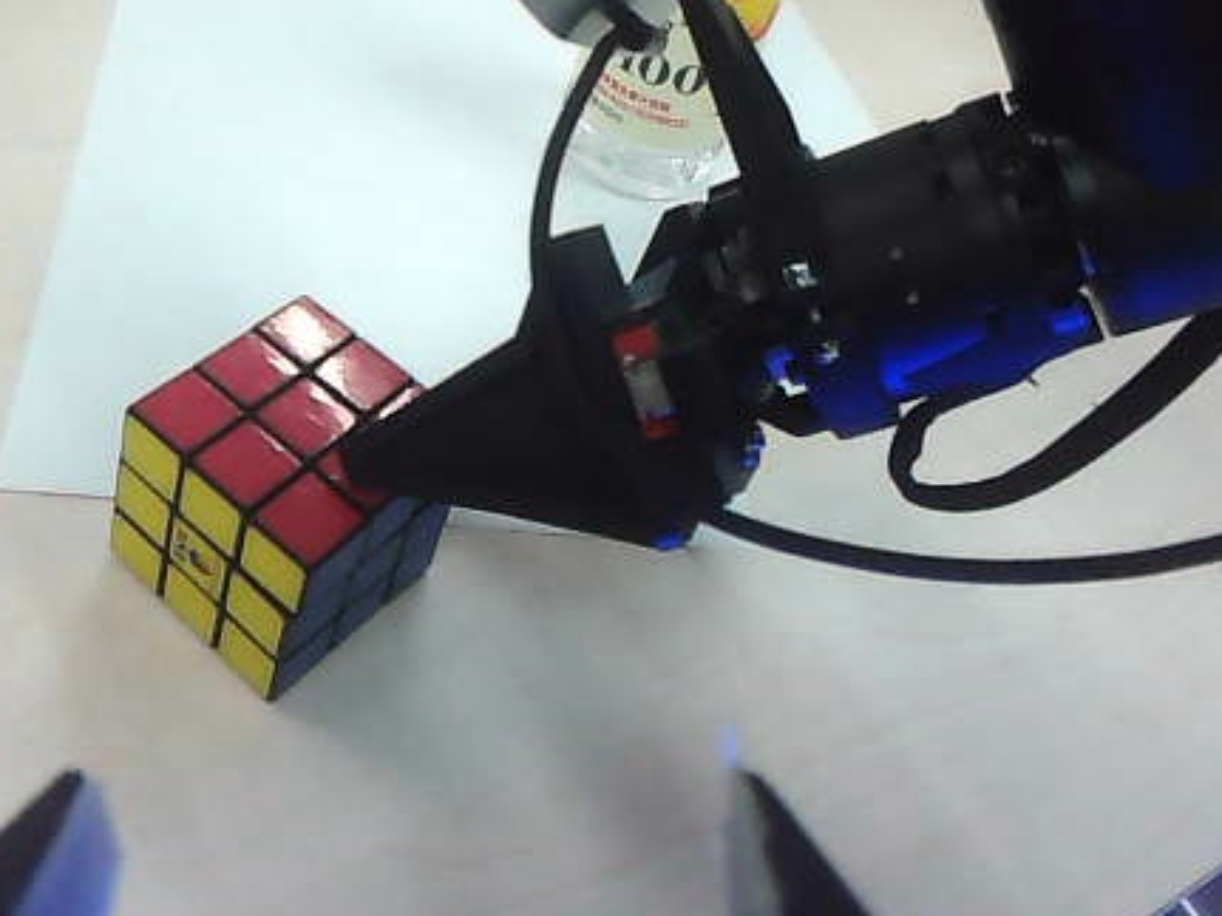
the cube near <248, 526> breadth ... 3.1 inches
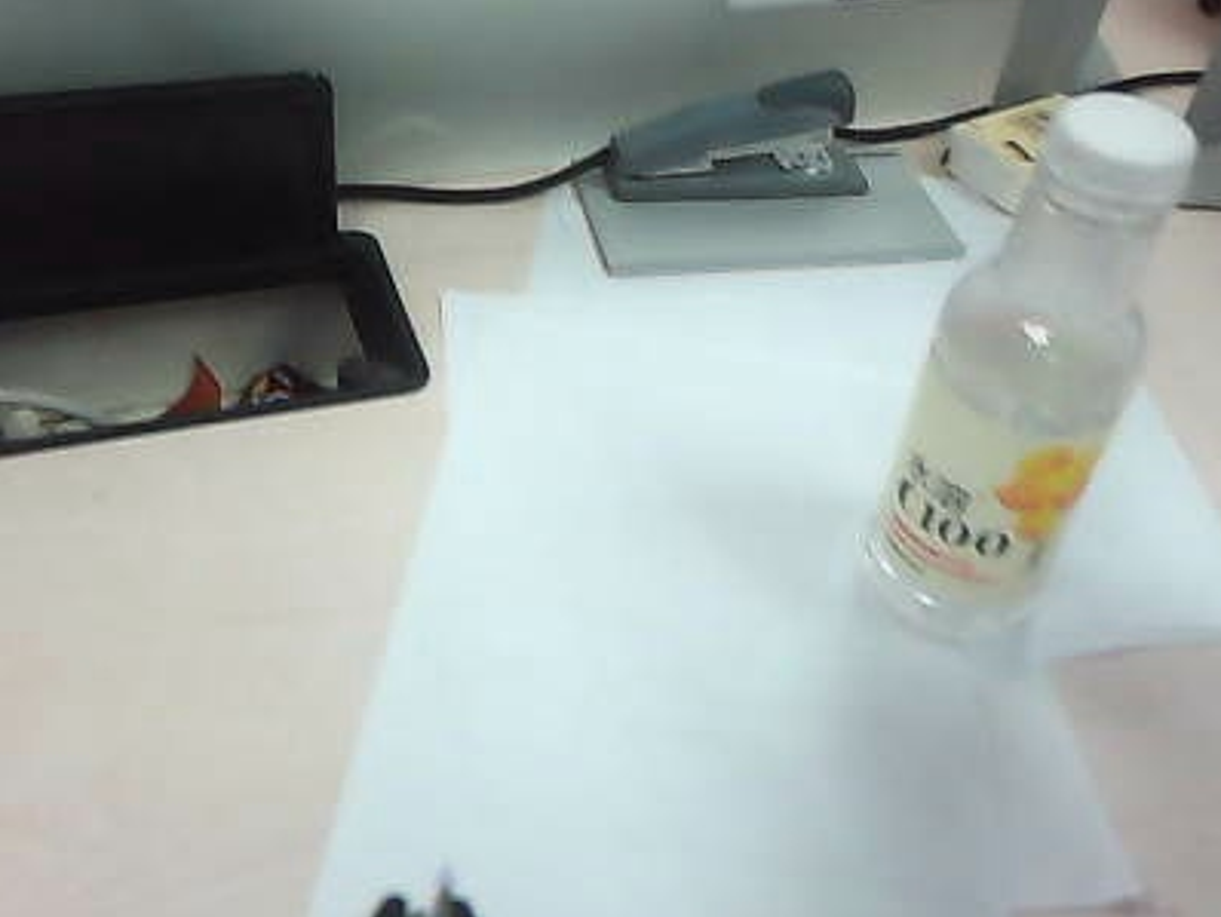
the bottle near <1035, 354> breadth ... 2.4 inches
